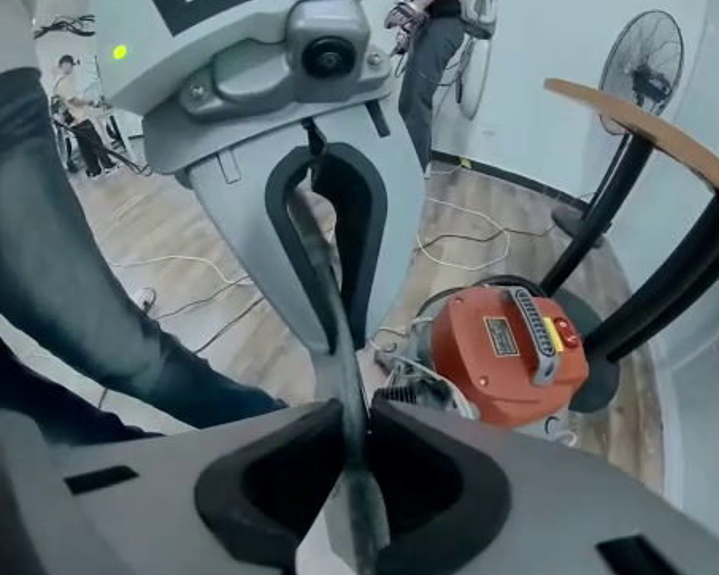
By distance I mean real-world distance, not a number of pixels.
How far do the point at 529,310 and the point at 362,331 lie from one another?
28.1 cm

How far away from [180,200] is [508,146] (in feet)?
7.67

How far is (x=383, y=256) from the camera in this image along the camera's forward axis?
0.12 m

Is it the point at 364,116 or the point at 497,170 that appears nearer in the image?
the point at 364,116

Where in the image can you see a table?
(716, 167)

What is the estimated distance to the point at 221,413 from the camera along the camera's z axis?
16.10 inches

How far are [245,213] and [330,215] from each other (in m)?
1.11

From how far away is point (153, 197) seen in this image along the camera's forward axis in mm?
1369

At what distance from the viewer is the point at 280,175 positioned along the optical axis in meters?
0.10

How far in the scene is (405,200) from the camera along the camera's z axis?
115mm

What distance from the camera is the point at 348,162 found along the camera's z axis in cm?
10.6

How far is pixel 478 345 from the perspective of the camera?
0.29 m

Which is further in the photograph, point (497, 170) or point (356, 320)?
point (497, 170)

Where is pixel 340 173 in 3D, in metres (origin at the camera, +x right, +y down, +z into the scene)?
(-0.010, -0.058, 0.114)

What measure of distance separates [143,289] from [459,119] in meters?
2.15

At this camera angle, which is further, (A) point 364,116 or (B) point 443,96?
(B) point 443,96

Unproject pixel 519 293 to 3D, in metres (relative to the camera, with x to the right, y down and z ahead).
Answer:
(0.225, 0.009, 0.302)

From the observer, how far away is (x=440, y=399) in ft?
0.93
